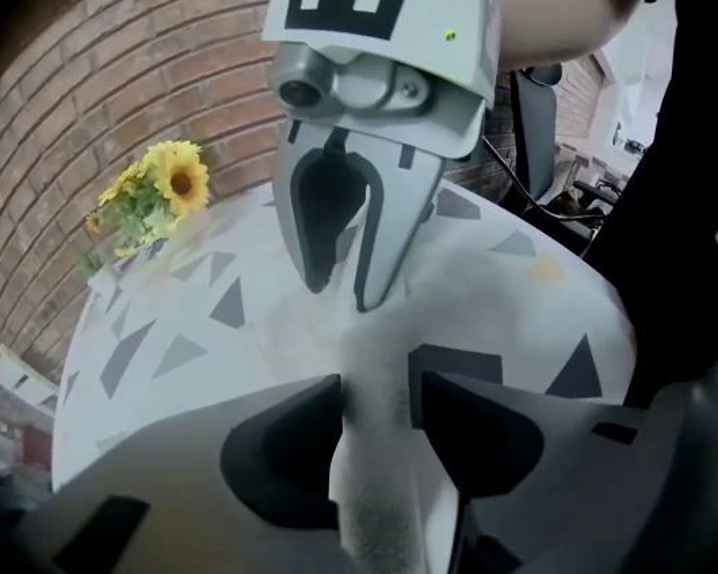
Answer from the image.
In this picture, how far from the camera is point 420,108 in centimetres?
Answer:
Point 420,108 sits 6.0 cm from the camera.
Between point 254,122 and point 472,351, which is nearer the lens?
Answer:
The nearer to the camera, of point 472,351 and point 254,122, is point 472,351.
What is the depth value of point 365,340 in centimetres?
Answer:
Measured from the camera, point 365,340 is 15.8 cm away.
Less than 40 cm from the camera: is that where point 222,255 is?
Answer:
Yes
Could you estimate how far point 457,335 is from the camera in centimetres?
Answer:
Point 457,335 appears at a camera distance of 14.6 cm.
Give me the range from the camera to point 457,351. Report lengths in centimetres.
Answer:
Looking through the camera, point 457,351 is about 13.8 cm away.
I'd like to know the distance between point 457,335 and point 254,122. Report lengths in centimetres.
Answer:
A string stretched from point 457,335 to point 254,122 would measure 49.0 cm.
